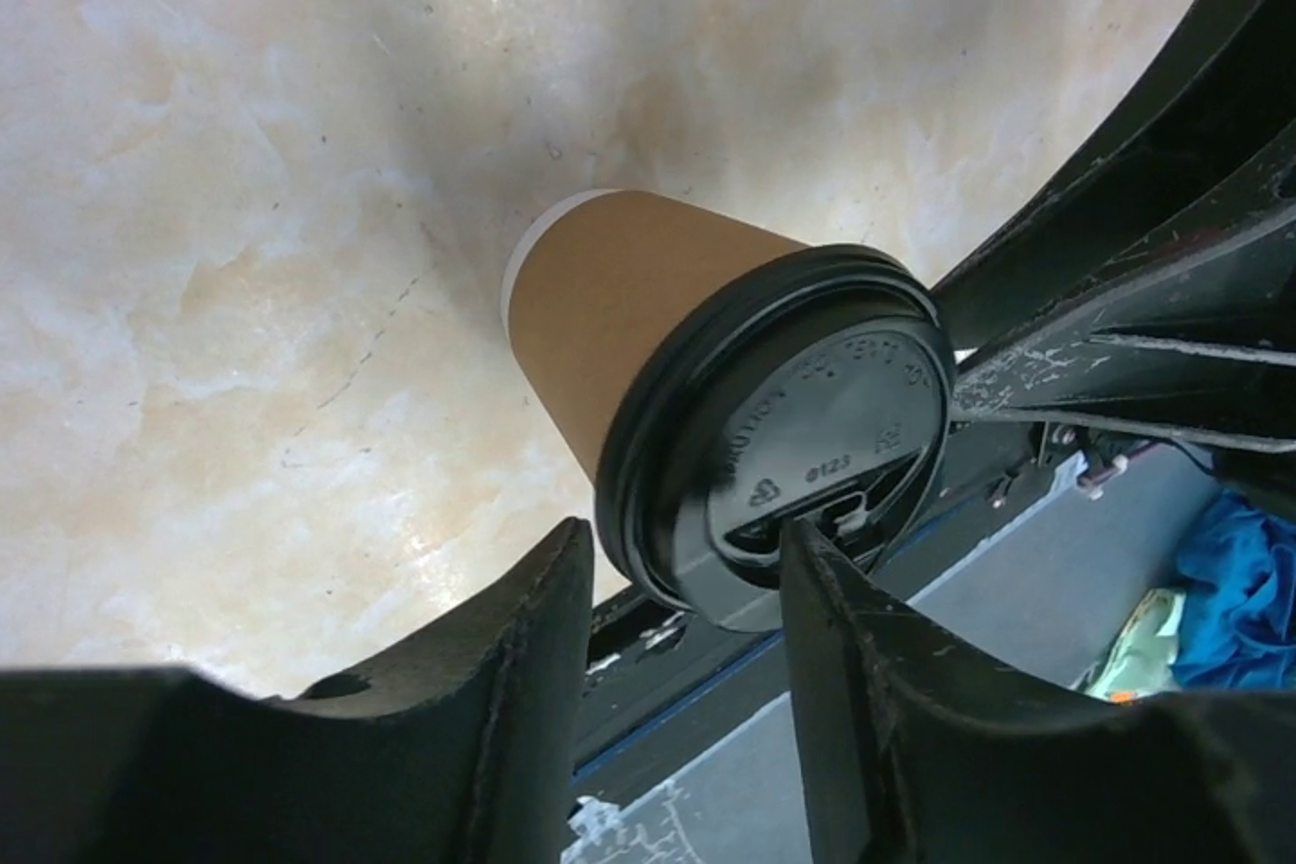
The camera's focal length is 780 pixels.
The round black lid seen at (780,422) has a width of 84 millimeters.
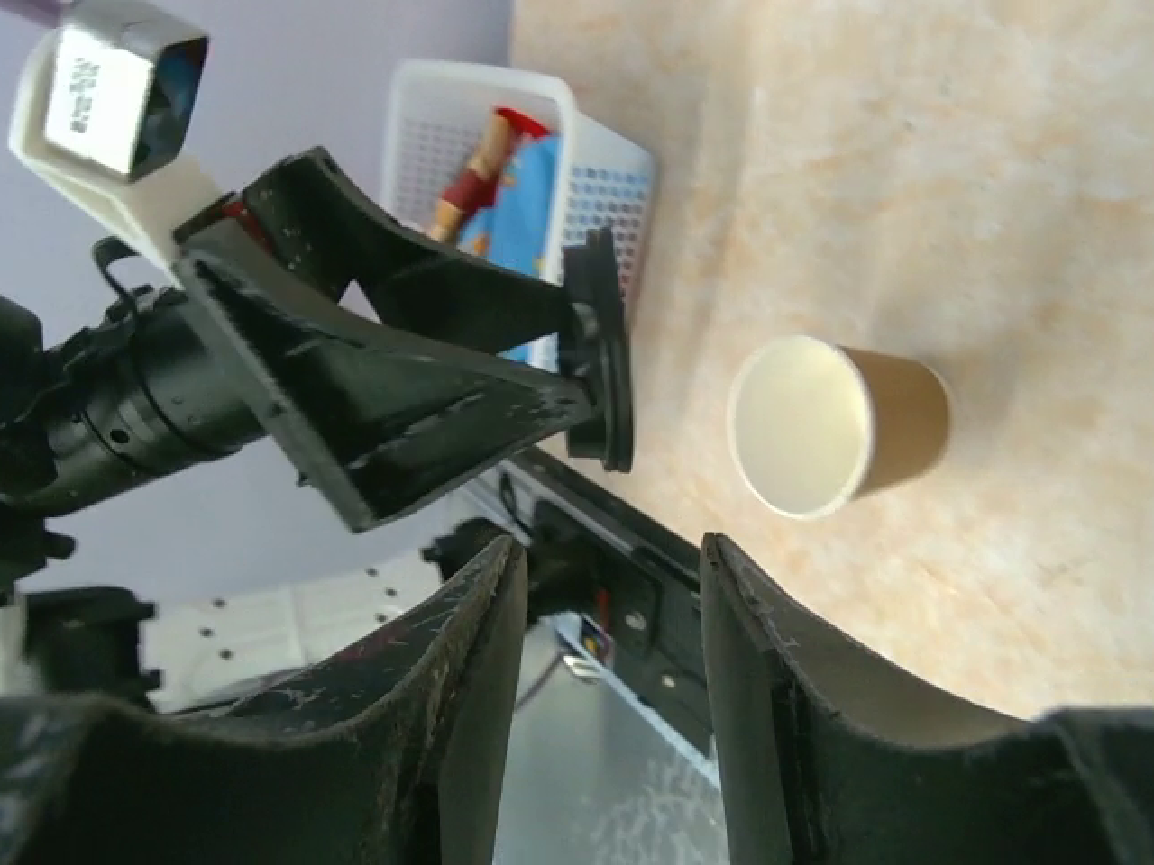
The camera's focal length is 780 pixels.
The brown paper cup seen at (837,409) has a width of 108 millimeters.
